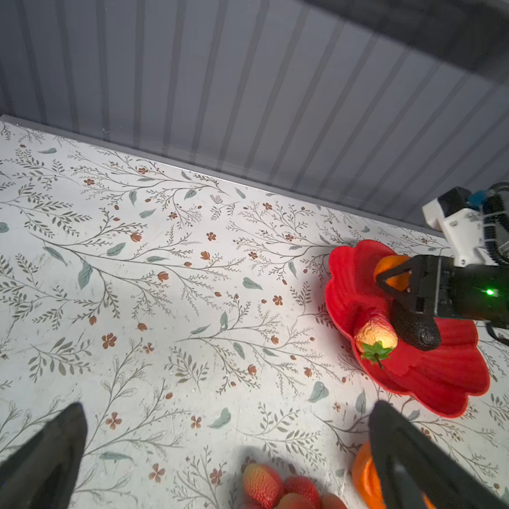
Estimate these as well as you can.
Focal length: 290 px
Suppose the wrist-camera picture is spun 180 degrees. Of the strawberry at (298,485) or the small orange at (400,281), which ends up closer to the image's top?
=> The strawberry
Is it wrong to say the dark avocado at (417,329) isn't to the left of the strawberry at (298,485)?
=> No
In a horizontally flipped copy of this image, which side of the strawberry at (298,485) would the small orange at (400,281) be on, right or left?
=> Left
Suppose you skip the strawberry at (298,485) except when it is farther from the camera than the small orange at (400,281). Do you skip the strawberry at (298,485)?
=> Yes
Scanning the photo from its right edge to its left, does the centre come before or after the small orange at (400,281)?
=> After
